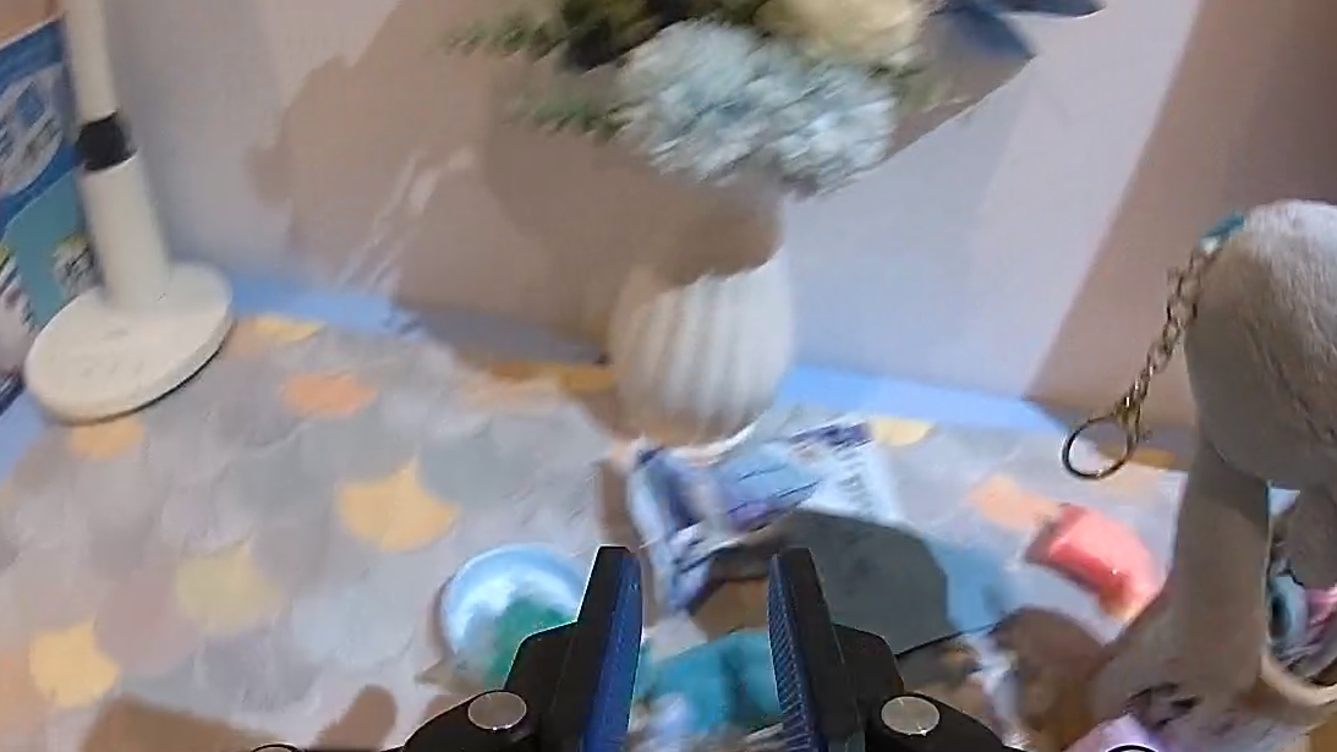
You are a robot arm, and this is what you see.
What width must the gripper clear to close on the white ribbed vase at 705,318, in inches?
3.5 inches
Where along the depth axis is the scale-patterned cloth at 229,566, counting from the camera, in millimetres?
292 millimetres
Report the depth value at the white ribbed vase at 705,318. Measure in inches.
13.4 inches
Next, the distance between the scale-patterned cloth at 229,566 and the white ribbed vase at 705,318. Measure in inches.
9.9 inches
